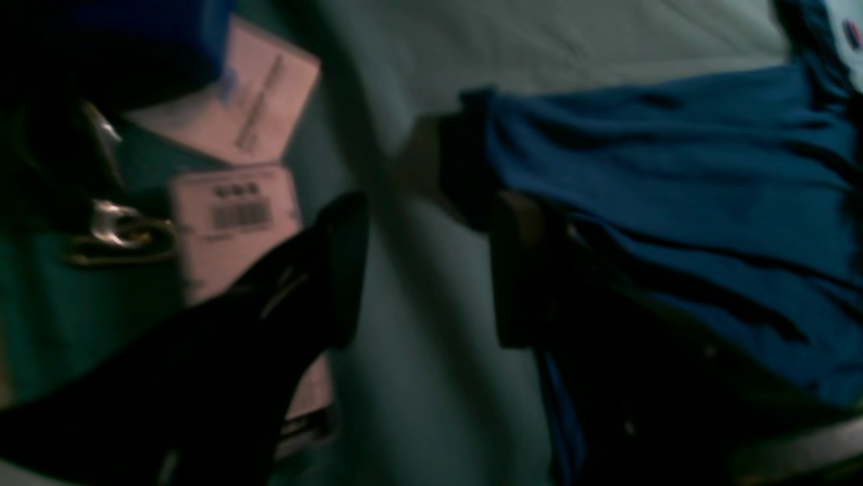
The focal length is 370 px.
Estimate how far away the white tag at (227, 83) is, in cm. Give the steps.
True size ≈ 7.2 cm
Edges: (196, 150), (255, 26)
Apparent size = √((255 - 196)² + (150 - 26)²) = 137 px
Distance = focal length × true size / apparent size = 370 × 7.2 / 137 = 19.4 cm
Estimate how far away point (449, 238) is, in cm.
21.5
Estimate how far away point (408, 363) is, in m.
0.198
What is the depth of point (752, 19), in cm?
36.7
